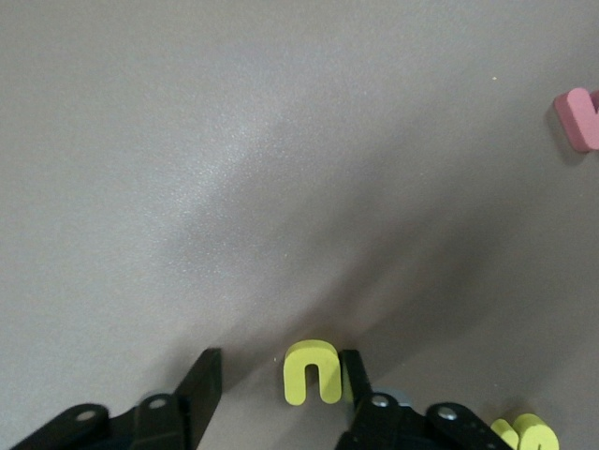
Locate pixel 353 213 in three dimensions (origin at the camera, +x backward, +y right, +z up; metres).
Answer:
(-0.148, 0.021, 0.006)

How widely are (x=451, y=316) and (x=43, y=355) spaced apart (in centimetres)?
17.3

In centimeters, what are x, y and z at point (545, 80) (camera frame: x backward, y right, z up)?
(-14.5, 9.8, 6.0)

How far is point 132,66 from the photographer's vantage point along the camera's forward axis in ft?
0.471

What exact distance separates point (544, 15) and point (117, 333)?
21.6cm

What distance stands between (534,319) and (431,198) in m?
0.068

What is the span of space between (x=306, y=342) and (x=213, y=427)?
0.182 feet

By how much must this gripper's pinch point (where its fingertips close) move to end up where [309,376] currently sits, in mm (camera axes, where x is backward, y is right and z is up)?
(13, 13, 1)

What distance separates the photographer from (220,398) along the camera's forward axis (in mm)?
153

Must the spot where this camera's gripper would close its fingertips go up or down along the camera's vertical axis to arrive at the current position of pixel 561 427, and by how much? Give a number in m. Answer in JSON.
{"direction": "down", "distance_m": 0.023}

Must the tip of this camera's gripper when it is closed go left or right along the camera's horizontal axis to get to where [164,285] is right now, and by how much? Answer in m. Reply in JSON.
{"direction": "left", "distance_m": 0.047}

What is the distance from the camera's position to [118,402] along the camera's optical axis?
6.02 inches

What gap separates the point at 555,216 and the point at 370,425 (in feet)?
0.380

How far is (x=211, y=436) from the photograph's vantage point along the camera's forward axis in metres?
0.154

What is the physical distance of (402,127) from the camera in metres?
0.146

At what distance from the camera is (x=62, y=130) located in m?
0.145

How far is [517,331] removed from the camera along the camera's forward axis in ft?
0.499

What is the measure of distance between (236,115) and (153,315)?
89mm

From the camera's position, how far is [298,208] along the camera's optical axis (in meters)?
0.148

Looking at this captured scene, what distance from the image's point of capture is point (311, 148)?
14.6cm

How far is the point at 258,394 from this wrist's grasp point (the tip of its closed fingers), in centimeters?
1.6

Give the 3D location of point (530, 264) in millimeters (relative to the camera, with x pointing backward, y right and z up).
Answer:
(-150, 95, -15)
